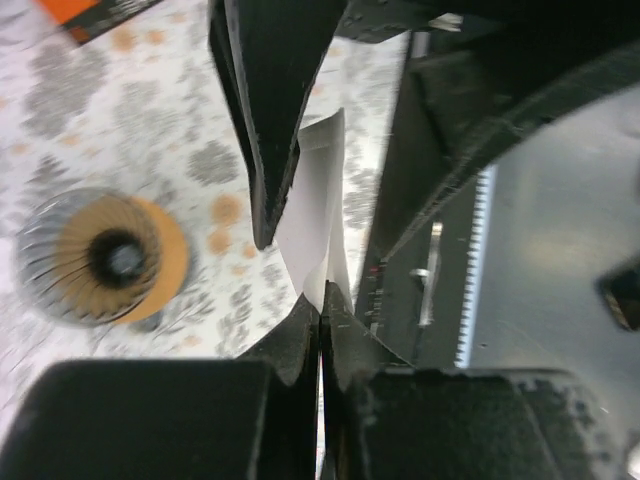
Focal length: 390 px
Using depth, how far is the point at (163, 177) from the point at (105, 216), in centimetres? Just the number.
13.2
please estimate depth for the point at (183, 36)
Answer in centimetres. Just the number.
49.4
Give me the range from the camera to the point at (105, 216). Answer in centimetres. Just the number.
35.6
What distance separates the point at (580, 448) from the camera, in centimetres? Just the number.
2.9
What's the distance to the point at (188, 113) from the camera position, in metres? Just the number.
0.486
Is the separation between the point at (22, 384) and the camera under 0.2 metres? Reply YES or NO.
NO
